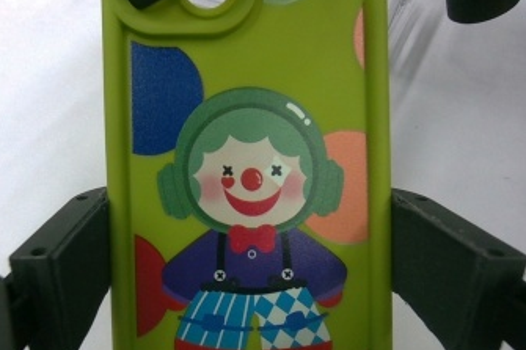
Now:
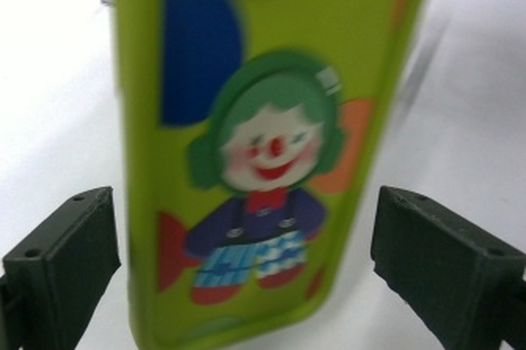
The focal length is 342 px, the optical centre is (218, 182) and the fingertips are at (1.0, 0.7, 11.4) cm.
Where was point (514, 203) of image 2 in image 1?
[515, 181]
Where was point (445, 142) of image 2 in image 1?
[447, 118]
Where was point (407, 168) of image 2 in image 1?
[406, 147]
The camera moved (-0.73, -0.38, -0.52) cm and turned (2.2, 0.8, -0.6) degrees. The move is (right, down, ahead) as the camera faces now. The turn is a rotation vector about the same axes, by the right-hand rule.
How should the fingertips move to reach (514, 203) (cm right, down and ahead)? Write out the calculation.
Match in image 1: (515, 181)
Lens distortion: small
Without the rotation = (515, 181) rotated by (-2.2, -0.8, 0.6) degrees = (507, 197)
Parallax in x = 507 - 514 = -7 px, too small to triangulate
Depth ~ 18.4 cm
Right of the camera ~ 16.1 cm
Down from the camera ~ 1.1 cm
Offset = (right, down, depth) - fingertips = (16.1, 1.1, 18.4) - (1.0, 0.7, 11.4) = (15.1, 0.4, 7.0) cm
Between the fingers? no
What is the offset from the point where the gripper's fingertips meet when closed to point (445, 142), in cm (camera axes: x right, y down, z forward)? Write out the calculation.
Match in image 1: (447, 118)
Lens distortion: small
Without the rotation = (447, 118) rotated by (-2.2, -0.8, 0.6) degrees = (439, 134)
Parallax in y = 134 - 142 = -8 px, too small to triangulate
Depth ~ 21.0 cm
Right of the camera ~ 14.1 cm
Down from the camera ~ -2.5 cm
Offset = (right, down, depth) - fingertips = (14.1, -2.5, 21.0) - (1.0, 0.7, 11.4) = (13.1, -3.2, 9.6) cm
Between the fingers? no
